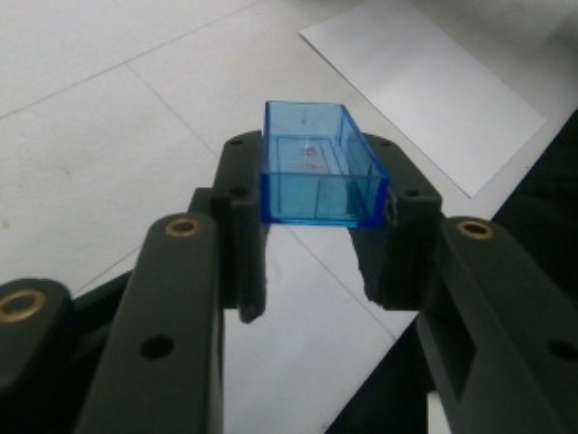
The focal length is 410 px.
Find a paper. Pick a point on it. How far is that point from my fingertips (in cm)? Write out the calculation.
Where the fingertips would meet: at (296, 188), depth ≈ 10.8 cm
Paper: at (467, 120), depth ≈ 26.6 cm
Ahead = object depth − fingertip depth = 26.6 − 10.8 = 15.8 cm
Right of the fingertips ≈ 11.7 cm
Down from the fingertips ≈ -5.1 cm
Straight-line distance = √(ahead² + right² + down²) = √(15.8² + 11.7² + (-5.1)²) = 20.3 cm
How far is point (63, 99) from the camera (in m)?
0.205
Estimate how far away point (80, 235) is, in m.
0.175
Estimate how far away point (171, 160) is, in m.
0.203
